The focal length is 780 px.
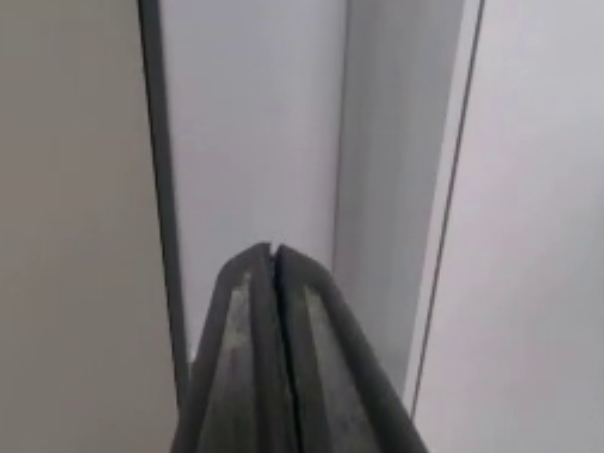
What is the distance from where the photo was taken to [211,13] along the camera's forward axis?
2.482 feet

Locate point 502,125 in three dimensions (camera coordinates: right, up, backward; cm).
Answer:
(12.9, 6.5, -53.6)

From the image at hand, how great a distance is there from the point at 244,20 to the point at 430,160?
0.29 m

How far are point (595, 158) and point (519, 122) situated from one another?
0.07 m

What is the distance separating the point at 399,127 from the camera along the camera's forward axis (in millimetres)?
628

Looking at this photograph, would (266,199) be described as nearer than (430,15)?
No

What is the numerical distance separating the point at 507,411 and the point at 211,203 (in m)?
0.38

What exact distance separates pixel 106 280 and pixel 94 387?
11.0 centimetres

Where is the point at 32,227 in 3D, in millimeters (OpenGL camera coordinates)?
(-186, 0, -520)

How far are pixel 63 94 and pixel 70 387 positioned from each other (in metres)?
0.25

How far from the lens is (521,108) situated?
53.2 centimetres

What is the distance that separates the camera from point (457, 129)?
21.10 inches

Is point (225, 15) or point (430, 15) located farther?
point (225, 15)

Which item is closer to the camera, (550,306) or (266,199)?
(550,306)

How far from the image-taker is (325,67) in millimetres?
808

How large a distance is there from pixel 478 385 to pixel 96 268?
339mm

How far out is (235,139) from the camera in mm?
832

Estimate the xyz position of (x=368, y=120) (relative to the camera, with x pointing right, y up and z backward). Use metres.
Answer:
(0.057, 0.094, -0.726)

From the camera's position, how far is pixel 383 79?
2.194ft

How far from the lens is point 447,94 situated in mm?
525

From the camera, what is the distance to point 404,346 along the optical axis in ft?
2.13
